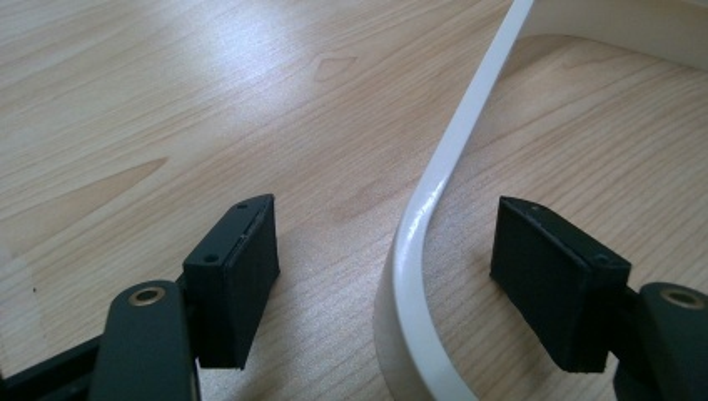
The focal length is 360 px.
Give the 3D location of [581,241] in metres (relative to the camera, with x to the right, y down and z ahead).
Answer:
(0.044, 0.008, 0.069)

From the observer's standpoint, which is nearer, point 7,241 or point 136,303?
point 136,303

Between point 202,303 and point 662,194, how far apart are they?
0.142 meters

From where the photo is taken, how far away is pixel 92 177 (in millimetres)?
122

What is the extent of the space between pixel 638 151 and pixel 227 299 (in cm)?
14.4

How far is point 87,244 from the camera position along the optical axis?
0.110 meters

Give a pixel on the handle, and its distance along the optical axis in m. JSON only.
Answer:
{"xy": [466, 126], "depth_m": 0.092}

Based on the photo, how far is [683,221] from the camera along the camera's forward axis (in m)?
0.114

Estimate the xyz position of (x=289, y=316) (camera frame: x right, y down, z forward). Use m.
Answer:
(-0.018, 0.032, 0.100)

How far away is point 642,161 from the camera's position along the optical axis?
4.97 inches

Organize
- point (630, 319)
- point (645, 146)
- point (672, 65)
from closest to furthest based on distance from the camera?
1. point (630, 319)
2. point (645, 146)
3. point (672, 65)

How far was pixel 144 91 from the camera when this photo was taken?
0.467ft

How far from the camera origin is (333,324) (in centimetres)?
9.9

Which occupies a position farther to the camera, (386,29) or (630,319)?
(386,29)

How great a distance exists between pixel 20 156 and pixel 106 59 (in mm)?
52

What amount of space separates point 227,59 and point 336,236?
9.4 cm

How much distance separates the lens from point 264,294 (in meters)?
0.088

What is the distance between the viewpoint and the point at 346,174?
12.3 cm
